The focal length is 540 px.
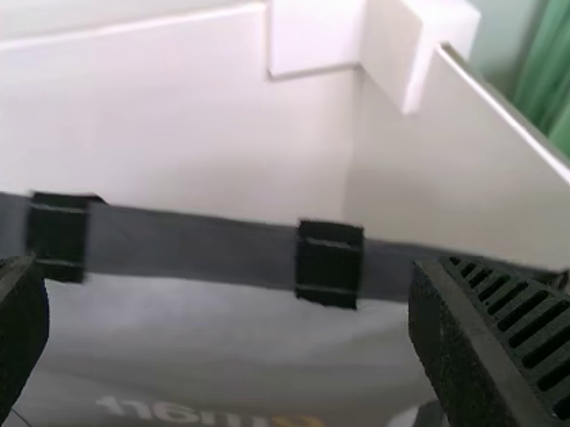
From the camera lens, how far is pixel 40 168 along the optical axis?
0.36 metres

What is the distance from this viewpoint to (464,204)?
31.3 centimetres

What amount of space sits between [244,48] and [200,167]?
3.96 inches

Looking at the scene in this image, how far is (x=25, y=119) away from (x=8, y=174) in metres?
0.05

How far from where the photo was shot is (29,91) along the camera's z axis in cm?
31.7

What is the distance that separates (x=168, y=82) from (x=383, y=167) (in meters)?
0.16

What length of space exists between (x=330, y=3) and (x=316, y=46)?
30 mm

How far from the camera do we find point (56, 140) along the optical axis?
1.136ft

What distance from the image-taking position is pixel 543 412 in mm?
68

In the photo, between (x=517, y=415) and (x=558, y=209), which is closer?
(x=517, y=415)

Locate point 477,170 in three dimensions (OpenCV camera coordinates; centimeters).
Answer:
(10.4, -2.3, 29.4)

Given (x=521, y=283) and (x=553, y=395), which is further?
(x=521, y=283)

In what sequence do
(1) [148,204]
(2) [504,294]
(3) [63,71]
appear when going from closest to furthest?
(2) [504,294] → (3) [63,71] → (1) [148,204]

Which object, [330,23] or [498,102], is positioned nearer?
[498,102]

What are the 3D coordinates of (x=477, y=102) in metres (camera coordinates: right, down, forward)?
(0.099, -0.057, 0.281)

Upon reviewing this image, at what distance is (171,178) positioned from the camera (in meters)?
0.40

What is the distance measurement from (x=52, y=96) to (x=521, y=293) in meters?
0.31

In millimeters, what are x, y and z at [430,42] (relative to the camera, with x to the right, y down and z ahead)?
(81, -95, 303)

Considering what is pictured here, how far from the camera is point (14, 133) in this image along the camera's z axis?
0.33 metres

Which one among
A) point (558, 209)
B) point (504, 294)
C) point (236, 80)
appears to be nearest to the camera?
point (504, 294)

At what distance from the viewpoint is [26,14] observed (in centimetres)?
43.8

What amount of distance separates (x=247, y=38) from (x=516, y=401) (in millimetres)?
306

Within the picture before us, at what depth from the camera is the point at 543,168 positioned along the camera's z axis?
24.7 centimetres
